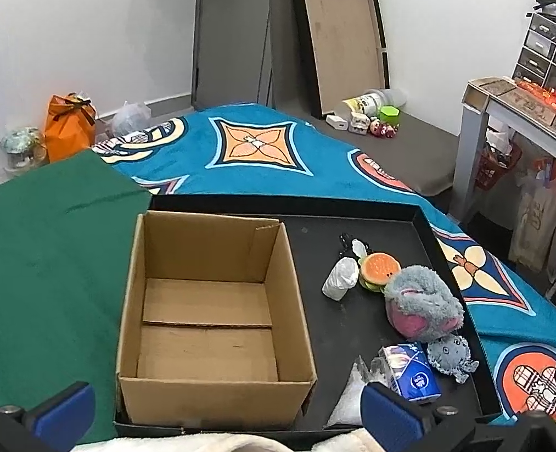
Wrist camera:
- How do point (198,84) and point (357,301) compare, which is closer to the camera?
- point (357,301)
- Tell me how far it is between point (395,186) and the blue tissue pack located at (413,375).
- roughly 386 millimetres
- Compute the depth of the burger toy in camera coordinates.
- roughly 492 millimetres
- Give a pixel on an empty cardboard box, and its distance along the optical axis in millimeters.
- (213,317), 419 millimetres
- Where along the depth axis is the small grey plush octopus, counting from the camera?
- roughly 422 millimetres
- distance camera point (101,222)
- roughly 539 millimetres
